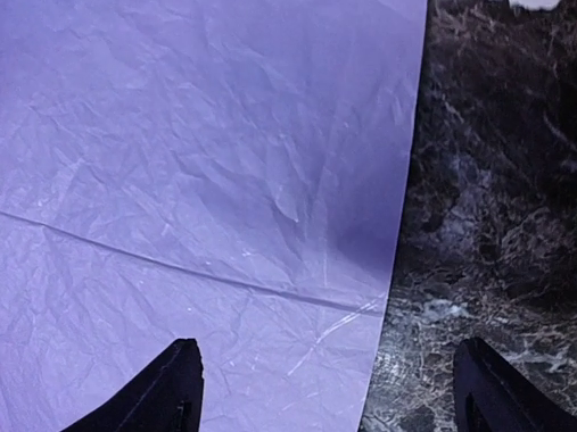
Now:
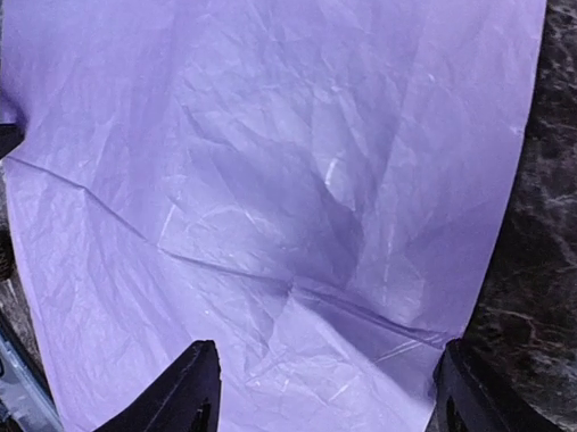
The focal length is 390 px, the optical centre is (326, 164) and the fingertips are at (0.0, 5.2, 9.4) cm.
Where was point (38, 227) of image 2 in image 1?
out of view
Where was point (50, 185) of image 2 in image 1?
[3, 225]
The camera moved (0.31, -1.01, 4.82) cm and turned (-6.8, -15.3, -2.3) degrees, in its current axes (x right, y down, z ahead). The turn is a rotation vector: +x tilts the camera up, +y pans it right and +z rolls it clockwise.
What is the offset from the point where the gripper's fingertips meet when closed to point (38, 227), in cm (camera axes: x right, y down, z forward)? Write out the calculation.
Same point in image 1: out of view, so can't triangulate
Depth by eye ≈ 19.6 cm
Right of the camera ≈ -18.1 cm
Down from the camera ≈ 4.0 cm
Offset = (right, down, depth) − fingertips = (-18.1, 4.0, 19.6) − (0.0, 5.2, 9.4) = (-18.1, -1.2, 10.2) cm
Between the fingers? no
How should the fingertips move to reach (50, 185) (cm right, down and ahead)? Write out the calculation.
Same point in image 1: (3, 225)
Lens distortion: too large to triangulate
Depth by eye ≈ 18.0 cm
Right of the camera ≈ -15.4 cm
Down from the camera ≈ 1.2 cm
Offset = (right, down, depth) − fingertips = (-15.4, 1.2, 18.0) − (0.0, 5.2, 9.4) = (-15.4, -4.0, 8.6) cm
Between the fingers? no
